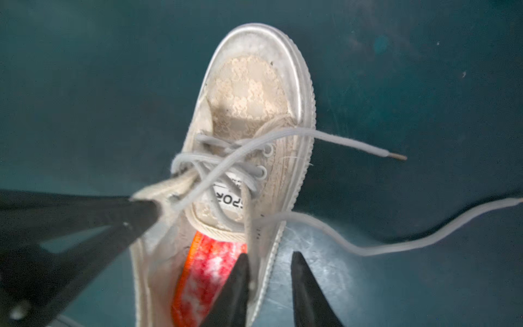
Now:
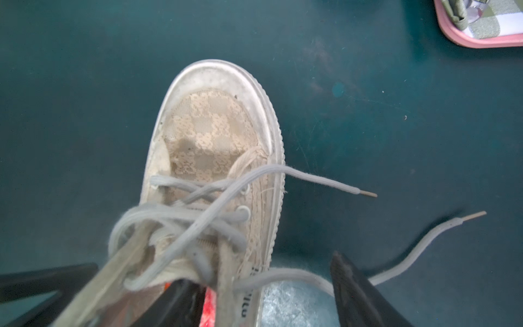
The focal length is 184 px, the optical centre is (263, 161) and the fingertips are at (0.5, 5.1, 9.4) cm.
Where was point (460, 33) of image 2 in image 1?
out of view
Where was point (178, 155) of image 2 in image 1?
[217, 115]
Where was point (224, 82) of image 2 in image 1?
[262, 48]
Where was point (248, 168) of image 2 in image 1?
[271, 130]
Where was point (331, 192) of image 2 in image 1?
[358, 154]
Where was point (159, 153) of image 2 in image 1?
[204, 112]
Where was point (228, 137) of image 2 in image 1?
[261, 103]
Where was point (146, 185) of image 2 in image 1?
[190, 137]
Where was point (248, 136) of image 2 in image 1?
[279, 104]
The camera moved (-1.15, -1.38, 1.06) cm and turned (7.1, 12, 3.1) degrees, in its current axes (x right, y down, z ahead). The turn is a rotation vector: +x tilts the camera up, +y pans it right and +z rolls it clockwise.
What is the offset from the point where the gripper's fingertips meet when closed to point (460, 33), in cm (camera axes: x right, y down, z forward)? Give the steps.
Match in image 1: out of view, so can't triangulate
Depth by eye: about 17.4 cm
Right of the camera: about 18.8 cm
Down from the camera: about -11.4 cm
Offset = (right, down, depth) - fingertips = (18.8, -11.4, 17.4) - (0.5, 5.1, 9.4) = (18.3, -16.5, 8.0) cm
Would closing now pinch that exact spot? no
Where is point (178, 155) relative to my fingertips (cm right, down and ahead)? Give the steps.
Match in image 1: (217, 115)
Lens distortion: small, but non-square pixels can throw off triangulation
Depth by eye: about 13.9 cm
Right of the camera = (x - centre x) * depth / focal length = (178 - 263) * 13.9 / 184 = -6.4 cm
Down from the camera = (y - centre y) * depth / focal length = (155 - 161) * 13.9 / 184 = -0.5 cm
Offset = (right, down, depth) - fingertips = (-6.4, -0.5, 13.9) - (0.5, 5.1, 9.4) = (-6.9, -5.6, 4.5) cm
Would closing now pinch that exact spot? no
